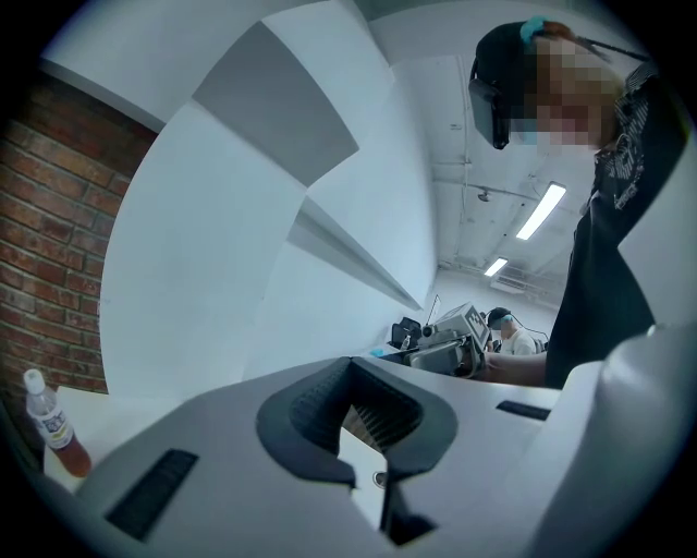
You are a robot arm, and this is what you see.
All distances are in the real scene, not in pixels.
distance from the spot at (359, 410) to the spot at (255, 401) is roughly 6.8 cm
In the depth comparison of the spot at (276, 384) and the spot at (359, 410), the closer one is the spot at (276, 384).
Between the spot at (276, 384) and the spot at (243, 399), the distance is 1.8 cm.
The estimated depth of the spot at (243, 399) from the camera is 5.3 cm.
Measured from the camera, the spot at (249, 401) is 5.3 cm away.
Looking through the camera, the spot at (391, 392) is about 6.9 cm away.
